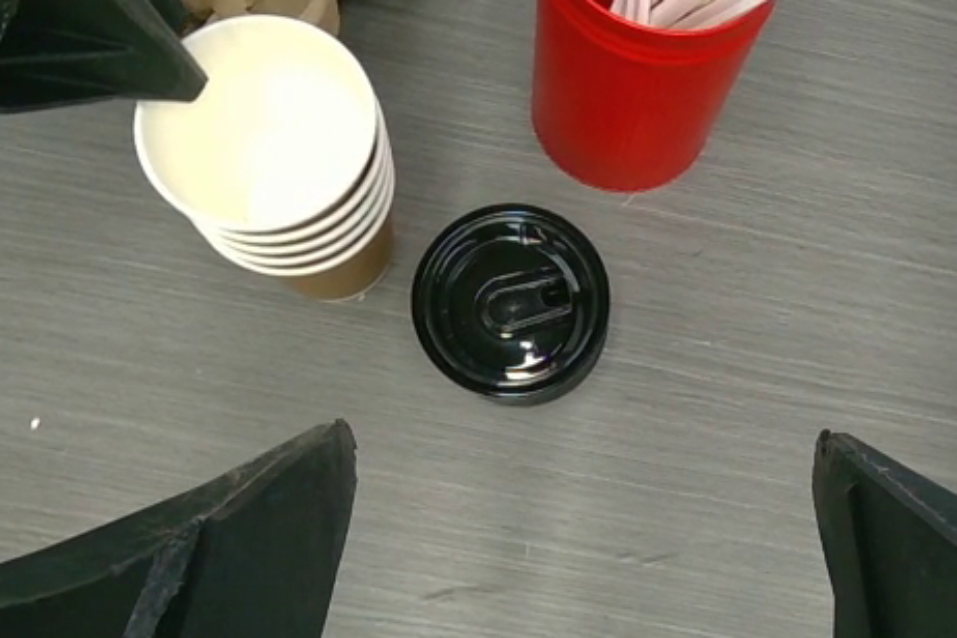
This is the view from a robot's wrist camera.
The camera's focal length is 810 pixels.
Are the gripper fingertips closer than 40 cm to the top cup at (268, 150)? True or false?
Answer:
true
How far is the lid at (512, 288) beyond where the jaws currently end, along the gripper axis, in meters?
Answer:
around 0.186 m
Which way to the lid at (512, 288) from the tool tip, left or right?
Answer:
left
